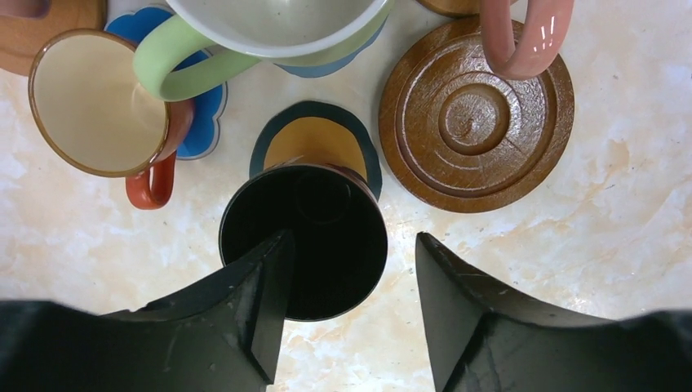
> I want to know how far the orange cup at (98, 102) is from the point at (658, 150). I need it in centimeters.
30.6
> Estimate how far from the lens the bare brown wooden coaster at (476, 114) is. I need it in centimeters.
20.3
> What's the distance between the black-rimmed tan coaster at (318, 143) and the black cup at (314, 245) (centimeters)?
6.2
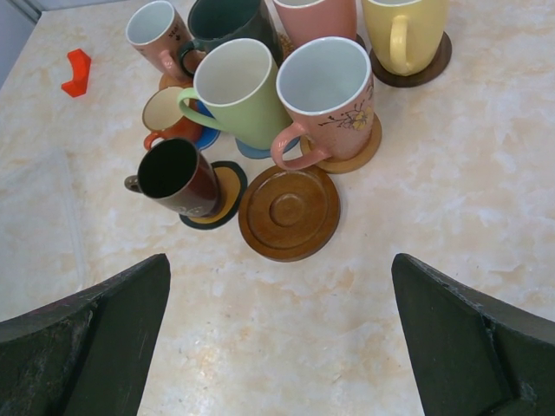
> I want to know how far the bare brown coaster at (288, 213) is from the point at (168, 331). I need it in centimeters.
17.6
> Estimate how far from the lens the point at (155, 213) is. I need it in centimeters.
46.1
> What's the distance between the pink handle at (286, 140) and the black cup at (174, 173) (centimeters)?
13.3
